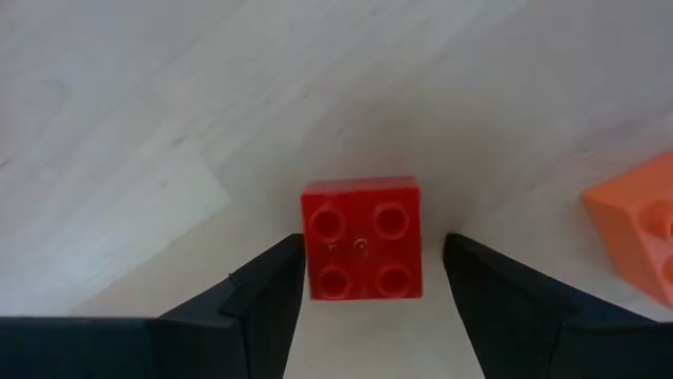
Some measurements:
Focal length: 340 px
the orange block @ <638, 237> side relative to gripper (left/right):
right
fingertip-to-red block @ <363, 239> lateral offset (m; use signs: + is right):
-0.004
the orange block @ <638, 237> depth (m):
0.088
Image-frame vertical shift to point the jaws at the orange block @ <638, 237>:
up
